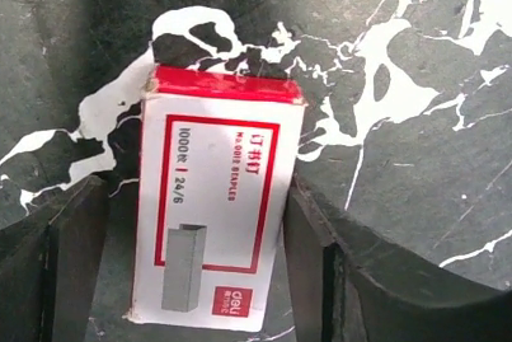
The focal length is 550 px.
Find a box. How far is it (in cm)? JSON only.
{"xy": [221, 120], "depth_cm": 12.7}
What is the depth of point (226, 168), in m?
0.132
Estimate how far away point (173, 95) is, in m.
0.125
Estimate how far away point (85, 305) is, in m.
0.130
